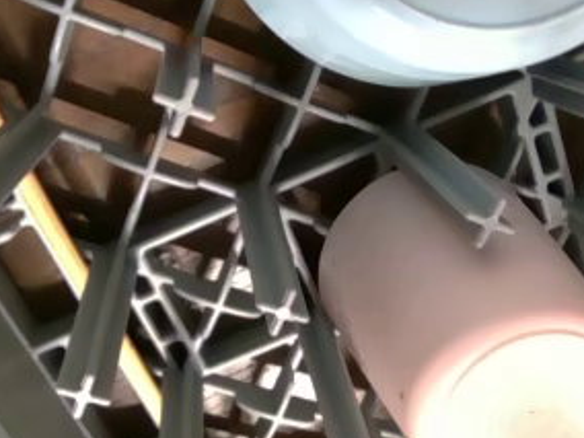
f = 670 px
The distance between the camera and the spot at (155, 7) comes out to 8.6 inches.
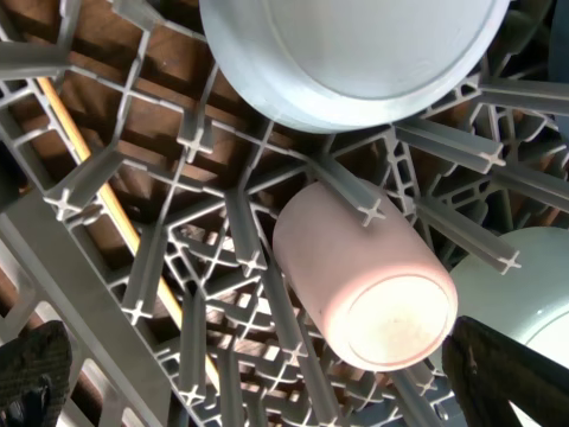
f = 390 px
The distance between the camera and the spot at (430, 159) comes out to 9.7 inches.
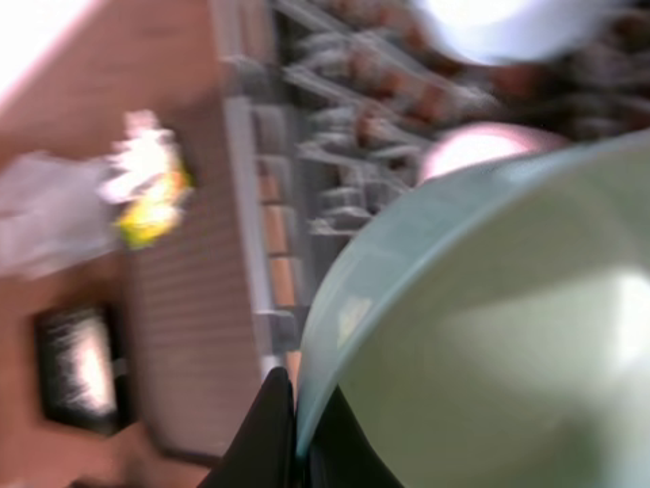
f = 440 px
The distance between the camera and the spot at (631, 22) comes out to 10.2 inches.
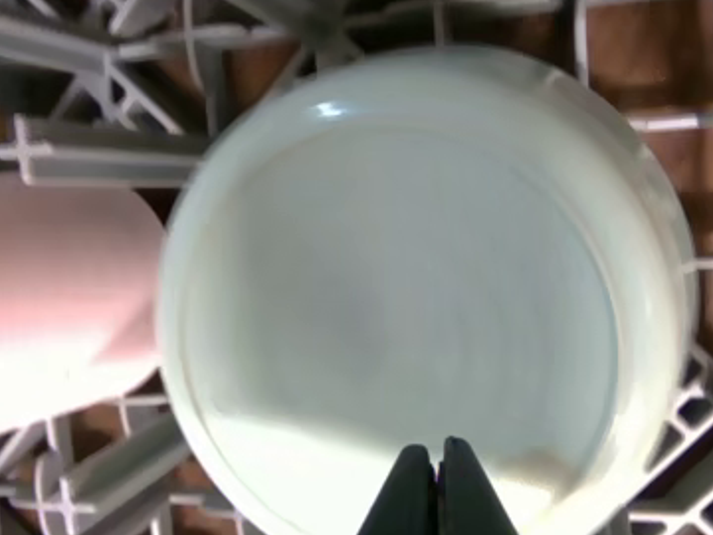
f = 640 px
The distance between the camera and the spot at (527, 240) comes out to 4.3 inches.
